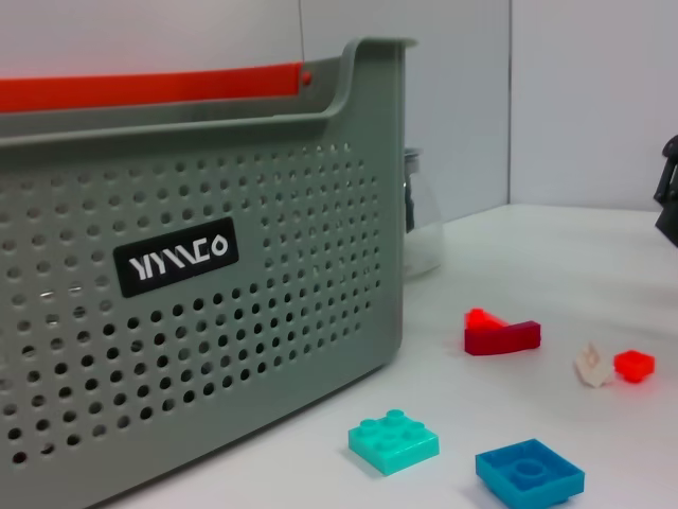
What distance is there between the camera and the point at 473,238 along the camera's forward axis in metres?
0.757

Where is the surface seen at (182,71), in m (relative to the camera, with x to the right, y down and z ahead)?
(-0.129, -0.162, 0.559)

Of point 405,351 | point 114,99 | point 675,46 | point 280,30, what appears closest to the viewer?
point 405,351

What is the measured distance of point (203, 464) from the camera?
312 millimetres

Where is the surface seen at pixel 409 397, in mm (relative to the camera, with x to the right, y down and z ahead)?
(44, 78, 366)

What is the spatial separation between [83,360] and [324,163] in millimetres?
150

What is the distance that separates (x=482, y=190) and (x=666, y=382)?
56.3cm

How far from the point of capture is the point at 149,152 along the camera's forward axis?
265 millimetres

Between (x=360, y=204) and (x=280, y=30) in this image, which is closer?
(x=360, y=204)

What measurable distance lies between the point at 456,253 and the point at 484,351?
0.282 m

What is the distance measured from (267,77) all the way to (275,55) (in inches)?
5.47

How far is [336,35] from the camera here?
672mm

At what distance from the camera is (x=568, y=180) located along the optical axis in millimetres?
892

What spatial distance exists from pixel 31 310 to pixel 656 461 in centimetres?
27.1

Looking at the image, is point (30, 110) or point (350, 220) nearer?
point (350, 220)

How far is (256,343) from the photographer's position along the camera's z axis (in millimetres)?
315

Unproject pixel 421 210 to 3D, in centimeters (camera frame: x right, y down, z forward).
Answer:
(8.4, -4.6, 60.8)

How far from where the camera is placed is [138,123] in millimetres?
516

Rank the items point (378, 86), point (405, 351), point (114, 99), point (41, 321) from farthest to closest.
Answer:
point (114, 99)
point (405, 351)
point (378, 86)
point (41, 321)

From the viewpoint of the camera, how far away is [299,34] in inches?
25.16

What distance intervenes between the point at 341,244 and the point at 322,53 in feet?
1.214

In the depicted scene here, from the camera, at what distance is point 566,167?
89.0 cm

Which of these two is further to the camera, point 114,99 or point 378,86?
point 114,99
